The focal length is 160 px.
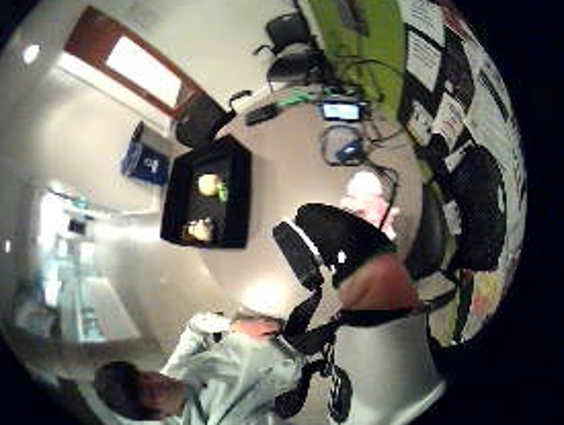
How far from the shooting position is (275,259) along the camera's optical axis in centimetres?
48.0

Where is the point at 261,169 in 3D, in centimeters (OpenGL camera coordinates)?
(-6.9, 15.1, -54.1)

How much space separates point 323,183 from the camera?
47.1 cm

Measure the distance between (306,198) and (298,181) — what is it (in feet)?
0.19

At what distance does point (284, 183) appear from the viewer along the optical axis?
507 mm

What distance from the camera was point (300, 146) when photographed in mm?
510

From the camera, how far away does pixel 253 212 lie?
523 millimetres

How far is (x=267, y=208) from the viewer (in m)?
0.51

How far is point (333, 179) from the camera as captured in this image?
46.3cm

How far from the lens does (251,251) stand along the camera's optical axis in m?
0.50

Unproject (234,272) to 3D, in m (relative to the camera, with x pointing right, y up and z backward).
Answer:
(-0.152, -0.204, -0.508)

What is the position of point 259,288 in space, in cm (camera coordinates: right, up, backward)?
(-6.4, -24.1, -47.7)

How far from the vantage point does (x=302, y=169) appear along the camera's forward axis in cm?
49.6
